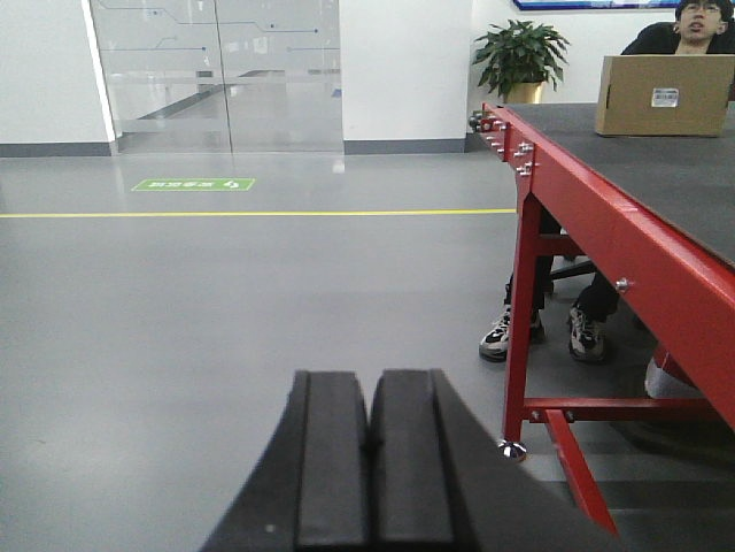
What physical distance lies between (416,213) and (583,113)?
1.501 m

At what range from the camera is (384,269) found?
2340 millimetres

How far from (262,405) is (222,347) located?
1.110 feet

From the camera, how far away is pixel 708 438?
1.425 meters

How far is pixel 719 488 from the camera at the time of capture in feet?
4.214

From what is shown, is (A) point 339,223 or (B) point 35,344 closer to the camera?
(B) point 35,344

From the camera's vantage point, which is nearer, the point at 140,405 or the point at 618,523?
the point at 618,523

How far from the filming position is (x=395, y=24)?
3.914 m

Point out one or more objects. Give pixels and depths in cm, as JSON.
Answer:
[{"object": "grey floor", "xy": [171, 300], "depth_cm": 212.4}, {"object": "seated person", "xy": [703, 22], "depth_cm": 220.3}, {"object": "green floor sign", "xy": [192, 184], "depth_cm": 355.3}, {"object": "package", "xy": [666, 93], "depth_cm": 116.6}, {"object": "red-framed bench", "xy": [620, 235], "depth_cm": 74.6}]

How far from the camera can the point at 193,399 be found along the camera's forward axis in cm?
159.0

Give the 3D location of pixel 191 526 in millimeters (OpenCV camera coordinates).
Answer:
(-371, 566, 1211)

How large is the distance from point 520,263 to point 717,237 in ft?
2.038

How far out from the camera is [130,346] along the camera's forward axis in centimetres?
184.2

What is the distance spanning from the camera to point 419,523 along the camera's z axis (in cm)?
8.2

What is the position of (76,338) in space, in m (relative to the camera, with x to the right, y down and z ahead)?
(-0.962, 0.269, 1.900)

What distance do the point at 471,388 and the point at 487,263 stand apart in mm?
859

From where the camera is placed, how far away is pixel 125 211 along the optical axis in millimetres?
3113

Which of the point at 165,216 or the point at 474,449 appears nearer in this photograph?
the point at 474,449
